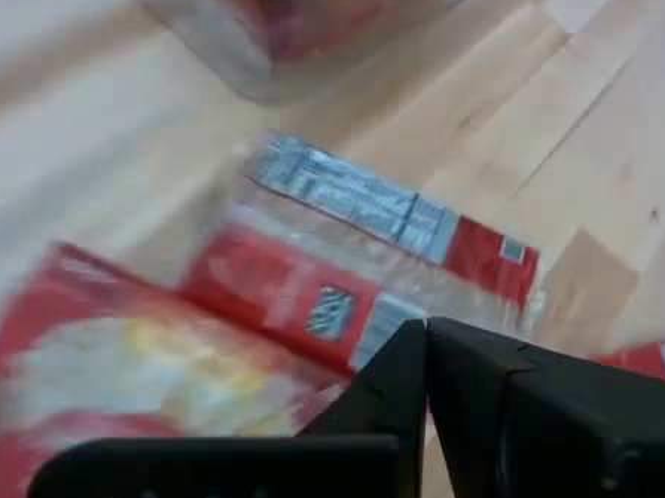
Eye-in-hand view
1. Please compare pixel (475, 42) and pixel (518, 372) and say which is nearer to the camera.
Pixel (518, 372)
2. Which is the more faraway one, pixel (287, 46) or pixel (569, 422)?
Pixel (287, 46)
3. Depth to pixel (424, 153), please.
About 0.285 metres
4. Camera distance of pixel (432, 58)?
About 0.319 metres
5. depth of pixel (76, 416)
About 0.192 metres
6. I'd like to know the distance between pixel (475, 42) and pixel (569, 422).
About 0.338 metres
